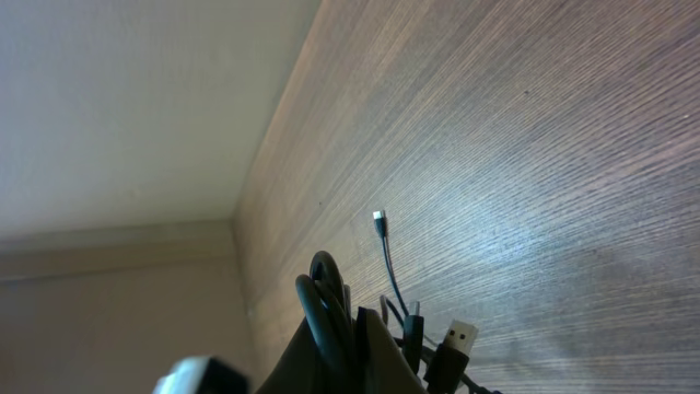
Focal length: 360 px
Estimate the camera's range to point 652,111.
About 17.8cm
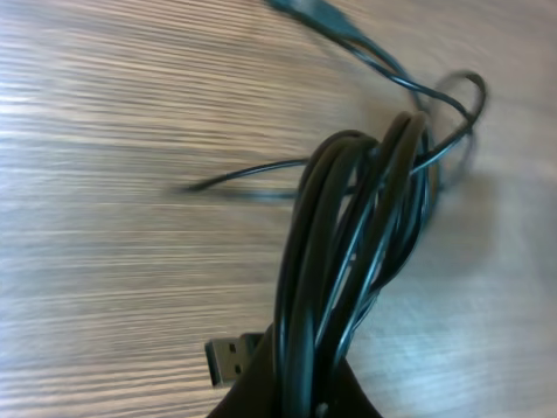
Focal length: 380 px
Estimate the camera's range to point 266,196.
About 22.5cm
